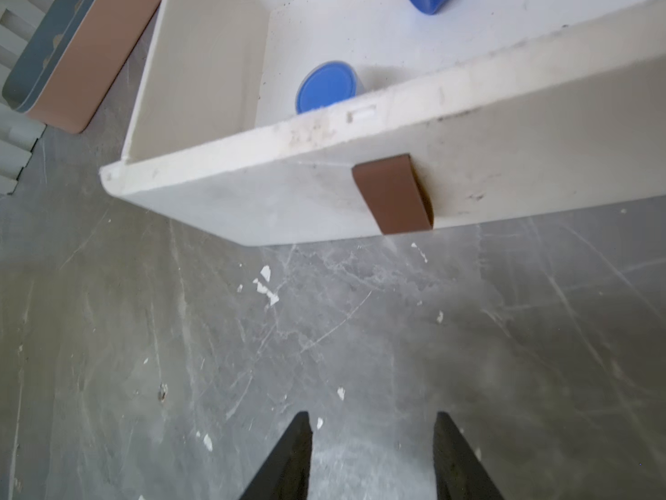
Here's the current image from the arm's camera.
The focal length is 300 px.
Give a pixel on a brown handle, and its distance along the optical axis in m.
(391, 194), 0.100 metres
